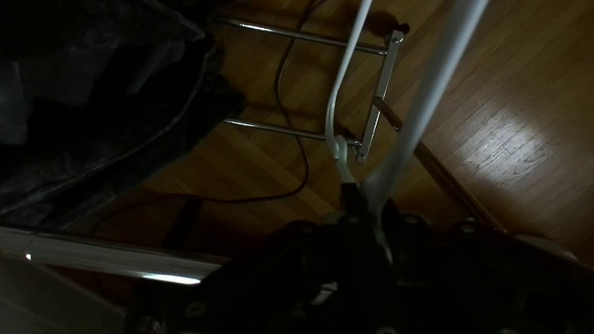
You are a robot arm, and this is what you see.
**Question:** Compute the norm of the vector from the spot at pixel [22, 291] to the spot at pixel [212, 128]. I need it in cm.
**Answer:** approx 94.1 centimeters

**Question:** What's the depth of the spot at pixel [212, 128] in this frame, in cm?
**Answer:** I'd estimate 88.1 centimeters.

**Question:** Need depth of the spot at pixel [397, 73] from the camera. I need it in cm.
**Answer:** Its depth is about 100.3 centimeters.

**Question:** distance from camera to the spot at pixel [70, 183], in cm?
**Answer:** The spot at pixel [70, 183] sits about 46.1 centimeters away.

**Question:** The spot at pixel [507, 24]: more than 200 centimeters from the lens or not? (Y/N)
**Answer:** N

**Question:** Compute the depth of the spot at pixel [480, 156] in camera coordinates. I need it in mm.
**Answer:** Its depth is about 1111 millimeters.

